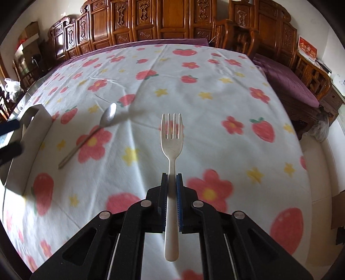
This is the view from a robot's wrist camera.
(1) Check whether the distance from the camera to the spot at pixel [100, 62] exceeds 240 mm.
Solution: yes
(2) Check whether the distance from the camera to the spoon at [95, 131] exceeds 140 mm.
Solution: yes
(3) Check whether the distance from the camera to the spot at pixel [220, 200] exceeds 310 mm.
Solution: no
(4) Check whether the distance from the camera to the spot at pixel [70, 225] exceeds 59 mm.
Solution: yes
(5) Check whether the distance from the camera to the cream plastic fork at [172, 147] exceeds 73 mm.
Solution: yes
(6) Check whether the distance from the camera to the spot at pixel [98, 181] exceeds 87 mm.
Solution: yes
